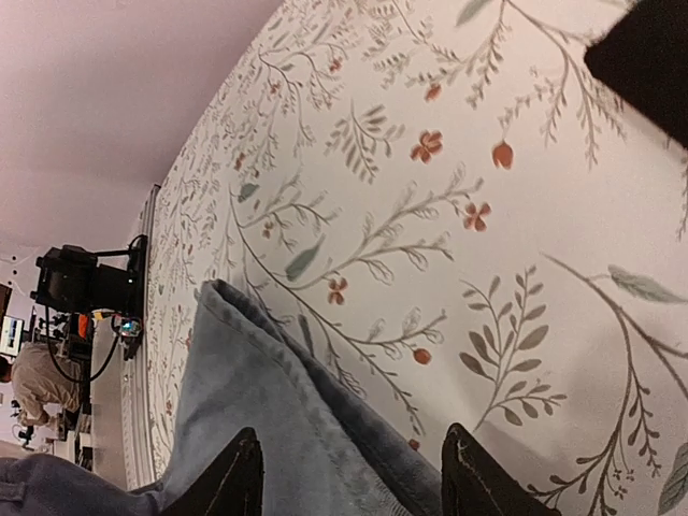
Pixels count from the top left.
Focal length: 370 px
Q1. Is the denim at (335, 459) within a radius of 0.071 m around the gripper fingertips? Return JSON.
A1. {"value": true}

